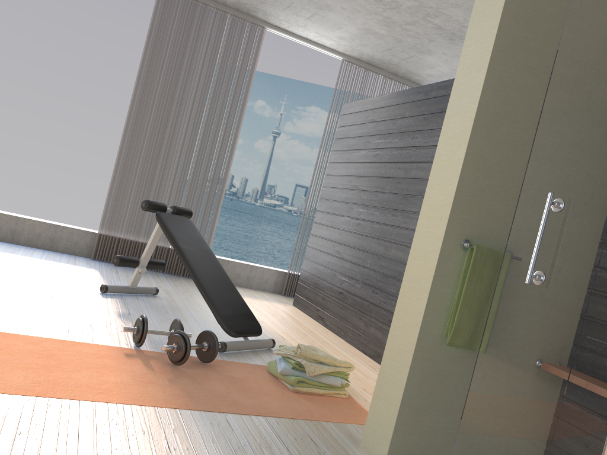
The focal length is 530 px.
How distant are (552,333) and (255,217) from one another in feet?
111

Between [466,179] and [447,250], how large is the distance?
0.98 ft

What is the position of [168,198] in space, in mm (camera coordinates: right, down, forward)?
(-1359, -296, 5297)

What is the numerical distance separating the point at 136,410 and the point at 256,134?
34039 millimetres

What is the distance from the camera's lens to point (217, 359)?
2957 millimetres

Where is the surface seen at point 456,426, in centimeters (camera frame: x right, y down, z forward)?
(66, 86, 226)

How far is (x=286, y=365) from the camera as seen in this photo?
281 centimetres

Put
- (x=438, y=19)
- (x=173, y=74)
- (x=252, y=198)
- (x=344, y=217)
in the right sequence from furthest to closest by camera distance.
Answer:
(x=252, y=198)
(x=173, y=74)
(x=344, y=217)
(x=438, y=19)

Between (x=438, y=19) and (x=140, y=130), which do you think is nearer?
(x=438, y=19)

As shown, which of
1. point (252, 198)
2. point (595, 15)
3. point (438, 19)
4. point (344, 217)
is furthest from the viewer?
point (252, 198)

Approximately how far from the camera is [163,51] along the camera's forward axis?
512 centimetres

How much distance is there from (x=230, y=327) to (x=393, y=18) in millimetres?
3016

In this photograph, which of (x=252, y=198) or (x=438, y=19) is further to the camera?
(x=252, y=198)

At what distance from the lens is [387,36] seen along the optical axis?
4981 mm

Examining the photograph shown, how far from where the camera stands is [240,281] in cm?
576

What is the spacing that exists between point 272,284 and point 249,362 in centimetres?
284

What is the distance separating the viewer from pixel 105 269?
15.8 ft

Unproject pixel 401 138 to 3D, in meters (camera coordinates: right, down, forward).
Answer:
(0.79, -0.72, 4.26)

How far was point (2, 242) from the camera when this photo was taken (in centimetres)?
484

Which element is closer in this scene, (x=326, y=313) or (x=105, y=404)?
(x=105, y=404)

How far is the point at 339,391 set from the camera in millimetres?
2830

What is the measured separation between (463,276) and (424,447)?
735 millimetres

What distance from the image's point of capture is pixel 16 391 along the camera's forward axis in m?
1.96
